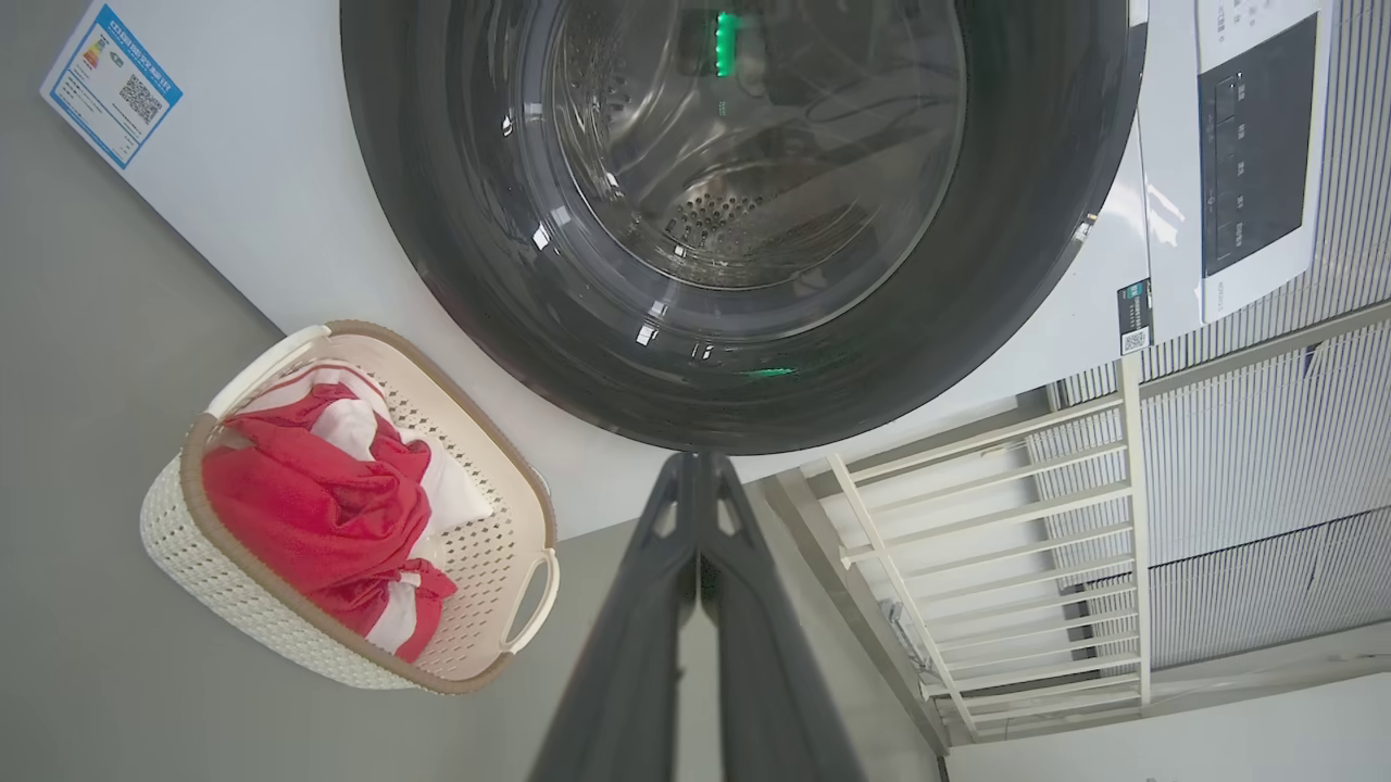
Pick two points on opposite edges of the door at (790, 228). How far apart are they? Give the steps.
Real size ≈ 47.7 cm
Opposite edges: (393, 228), (1087, 228)
Size in the image = 1087 − 393 = 694 px
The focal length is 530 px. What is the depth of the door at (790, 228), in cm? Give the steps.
Distance from the camera = focal length × real size ÷ size in the image = 530 × 47.7 ÷ 694 = 36.4 cm
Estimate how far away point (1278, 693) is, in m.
2.165
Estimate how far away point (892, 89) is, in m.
0.347
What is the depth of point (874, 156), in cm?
37.7
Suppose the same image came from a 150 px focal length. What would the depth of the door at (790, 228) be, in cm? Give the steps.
Distance from the camera = focal length × real size ÷ size in the image = 150 × 47.7 ÷ 694 = 10.3 cm
